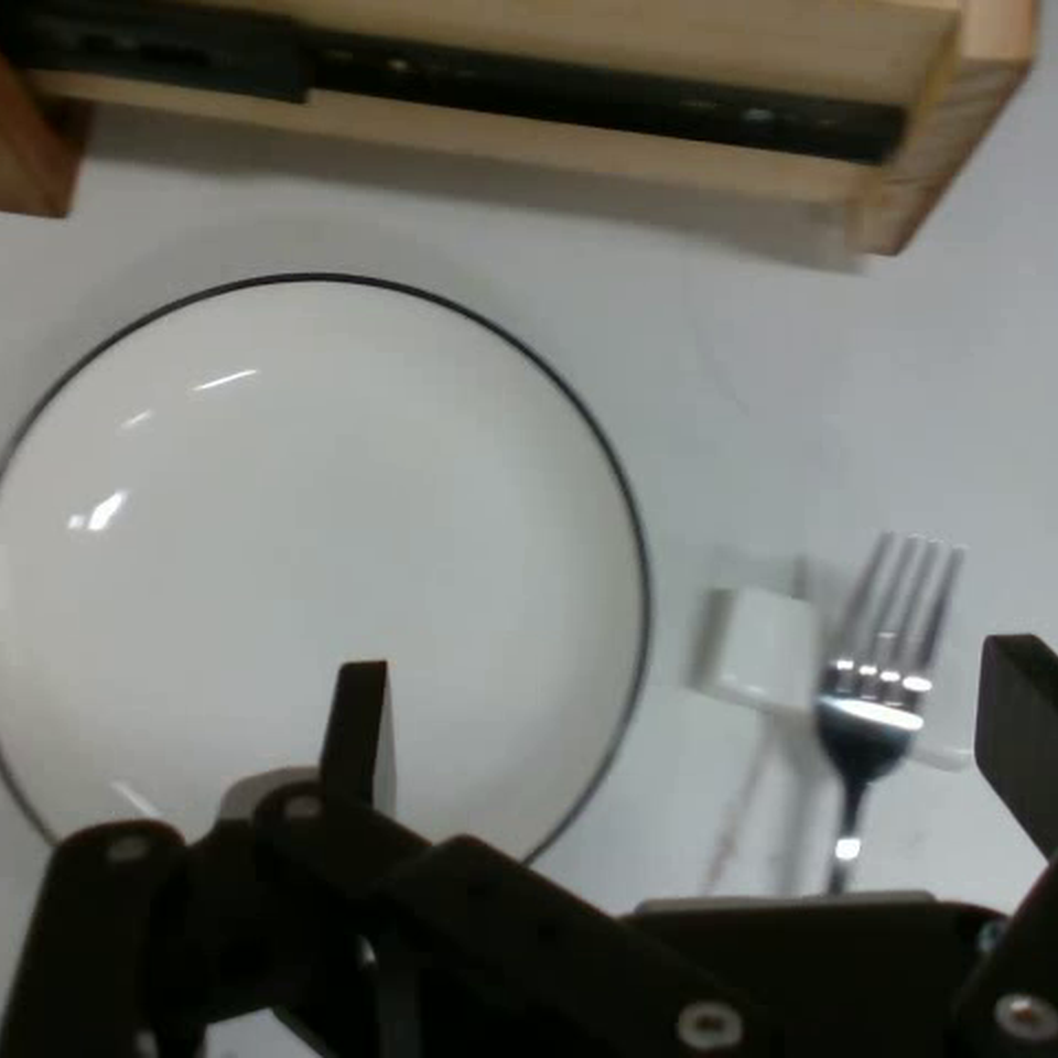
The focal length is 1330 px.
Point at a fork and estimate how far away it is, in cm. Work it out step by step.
Position in the image: (876, 677)
Edge pixels: (831, 864), (911, 536)
Size in pixels = sqrt((911 - 831)**2 + (864 - 536)**2) = 338 px
Real size ~ 9.8 cm
Depth = focal length * real size / size in pixels = 1330 * 9.8 / 338 = 38.6 cm
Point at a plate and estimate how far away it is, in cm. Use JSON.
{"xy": [298, 474], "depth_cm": 39.5}
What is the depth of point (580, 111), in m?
0.362
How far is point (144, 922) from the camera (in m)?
0.114
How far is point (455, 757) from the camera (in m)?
0.377
